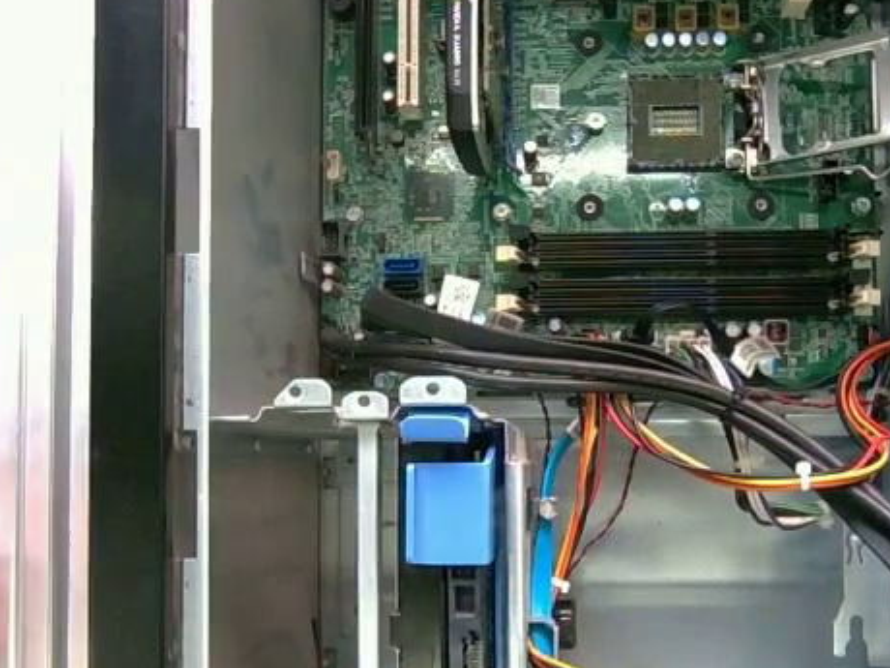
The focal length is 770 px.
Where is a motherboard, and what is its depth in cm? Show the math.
Location: (695, 148)
Endpoints: (324, 178), (873, 178)
Size in the image = 873 − 324 = 549 px
Real size ≈ 24.4 cm
Distance from the camera = focal length × real size ÷ size in the image = 770 × 24.4 ÷ 549 = 34.2 cm
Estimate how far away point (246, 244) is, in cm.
27.3
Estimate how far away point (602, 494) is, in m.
0.357
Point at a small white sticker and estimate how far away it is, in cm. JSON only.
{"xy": [457, 289], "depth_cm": 27.3}
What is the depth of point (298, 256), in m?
0.320
